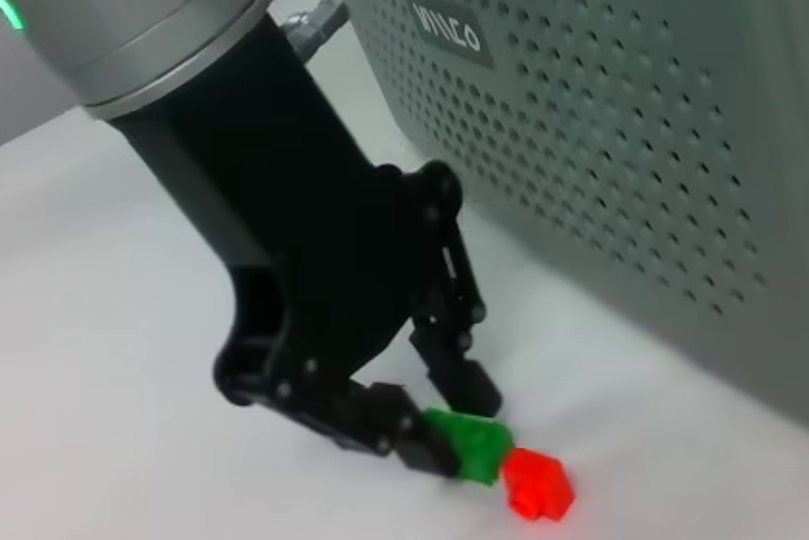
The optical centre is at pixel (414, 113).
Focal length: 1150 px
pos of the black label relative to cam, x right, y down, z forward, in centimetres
(1.2, -3.0, 37.6)

